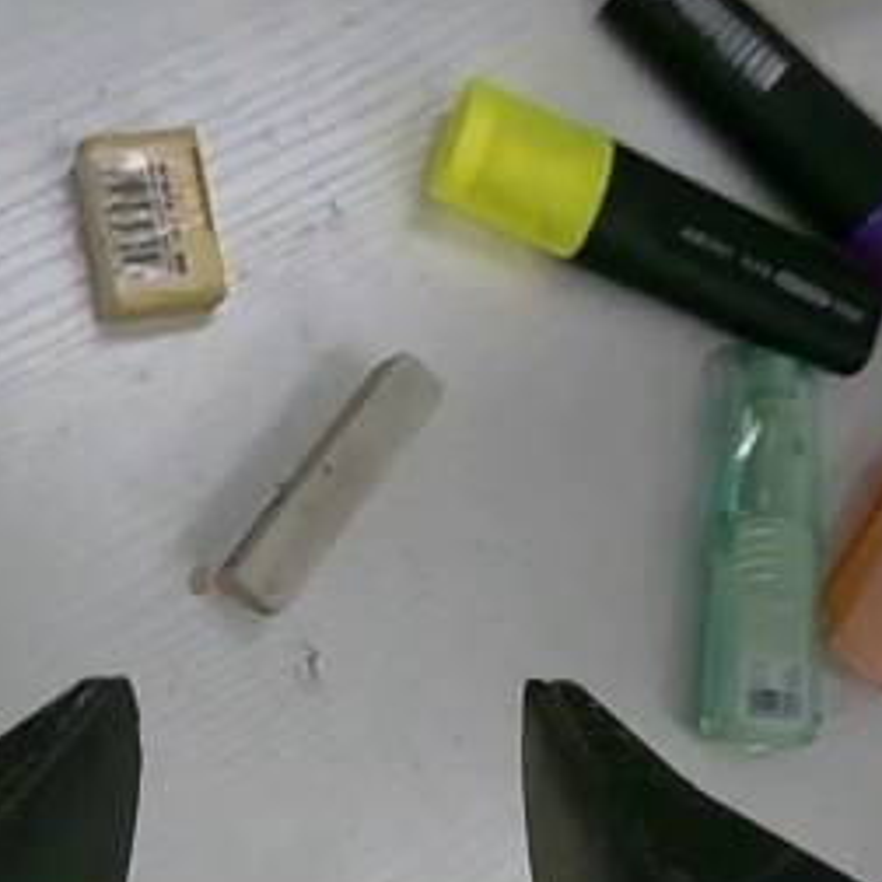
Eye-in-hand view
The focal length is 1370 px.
### After a horizontal flip of the image, would the yellow-capped highlighter at x=645, y=225 sit on the left side of the grey stick eraser at x=330, y=481?
yes

### Scanning the image from right to left, is the green highlighter at x=757, y=547 passed before the tan barcode eraser at x=148, y=222?
yes

### Were the wrist camera rolled upside down about its lens axis, would the tan barcode eraser at x=148, y=222 show up to the right or left of the green highlighter at x=757, y=547?
right

### Someone behind the camera has a finger on the purple-capped highlighter at x=803, y=127. Should I tell them to slide it right or left to reach the grey stick eraser at x=330, y=481?
left

### Moving the yellow-capped highlighter at x=645, y=225 away from the photo's centre by pulling: which side is the puller on, right or left?
right

